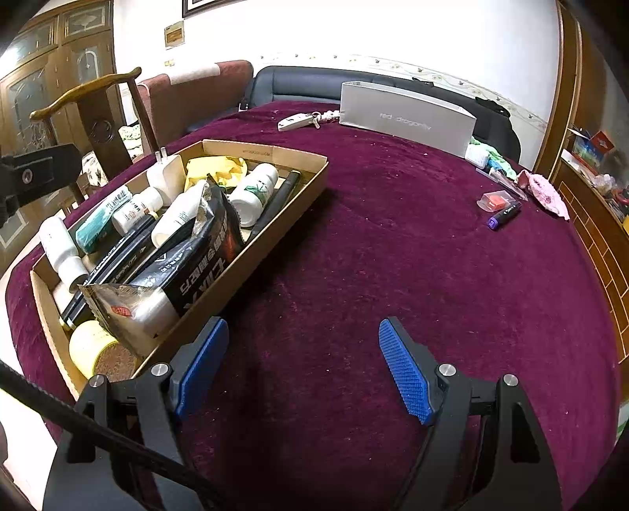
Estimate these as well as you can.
[INFO] distance to the surface at [124, 165] minus distance to the surface at [236, 348]: 46.5 cm.
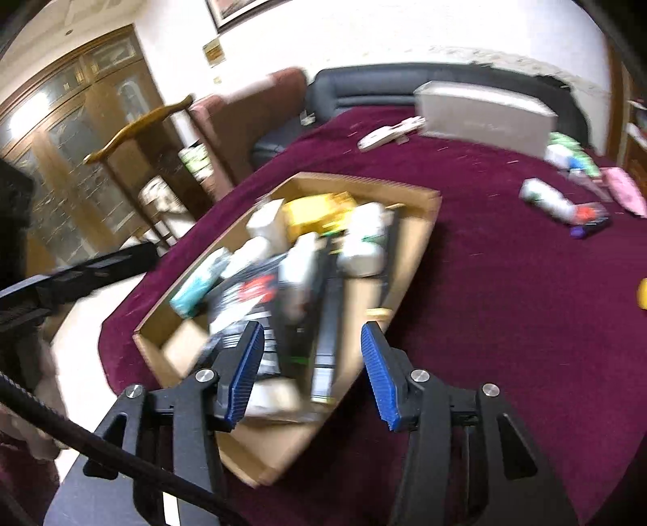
[INFO] distance to the surface at [433, 75] minus distance to the surface at [288, 339]: 77.9 cm.
